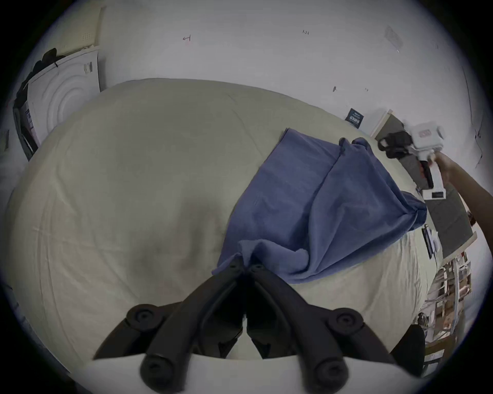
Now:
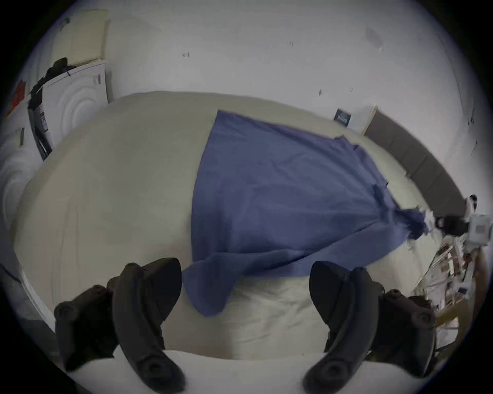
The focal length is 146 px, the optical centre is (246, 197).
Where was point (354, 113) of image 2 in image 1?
[367, 115]
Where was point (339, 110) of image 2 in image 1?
[352, 110]
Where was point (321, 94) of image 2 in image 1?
[335, 91]
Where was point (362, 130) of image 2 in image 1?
[373, 133]
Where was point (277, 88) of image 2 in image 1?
[288, 80]
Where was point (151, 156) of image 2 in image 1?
[124, 174]
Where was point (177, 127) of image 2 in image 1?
[164, 126]
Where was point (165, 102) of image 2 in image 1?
[157, 91]
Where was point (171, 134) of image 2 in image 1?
[154, 137]
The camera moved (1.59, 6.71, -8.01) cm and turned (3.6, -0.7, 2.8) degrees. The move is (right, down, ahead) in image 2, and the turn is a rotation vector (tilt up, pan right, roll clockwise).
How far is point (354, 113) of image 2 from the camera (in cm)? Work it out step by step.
In image 1: (367, 115)
Lens distortion: too large to triangulate
Depth ≈ 92.3 cm
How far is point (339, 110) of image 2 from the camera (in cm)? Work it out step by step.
In image 1: (352, 110)
Lens distortion: too large to triangulate
Depth ≈ 92.1 cm
